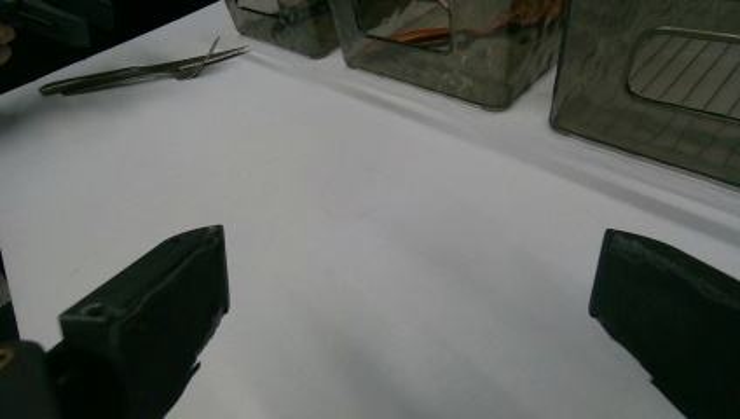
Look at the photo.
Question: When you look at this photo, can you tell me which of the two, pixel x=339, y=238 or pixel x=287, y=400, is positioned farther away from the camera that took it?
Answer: pixel x=339, y=238

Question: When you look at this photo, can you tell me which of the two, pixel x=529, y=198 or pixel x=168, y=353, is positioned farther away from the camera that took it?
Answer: pixel x=529, y=198

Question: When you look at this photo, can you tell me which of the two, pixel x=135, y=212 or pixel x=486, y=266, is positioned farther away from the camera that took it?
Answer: pixel x=135, y=212

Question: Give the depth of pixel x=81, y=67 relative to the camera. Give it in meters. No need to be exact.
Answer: about 0.45 m

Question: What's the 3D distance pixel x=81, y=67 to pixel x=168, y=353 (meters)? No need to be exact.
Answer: about 0.54 m

